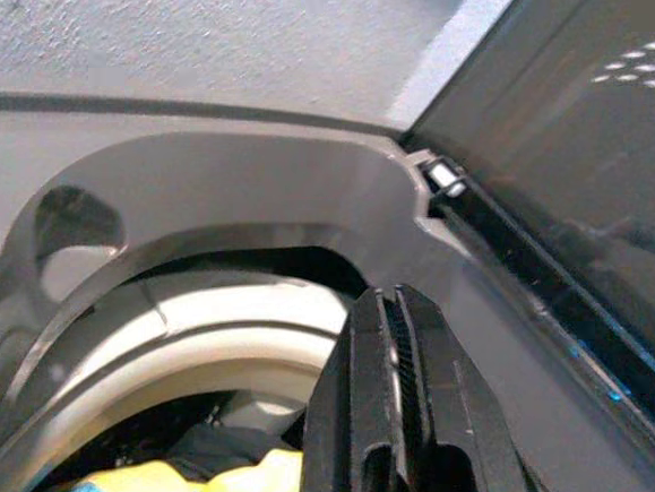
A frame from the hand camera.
Q: Give the pixel coordinates of the drum.
A: (196, 318)
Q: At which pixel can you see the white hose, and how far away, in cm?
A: I can't tell, because I don't see any white hose.
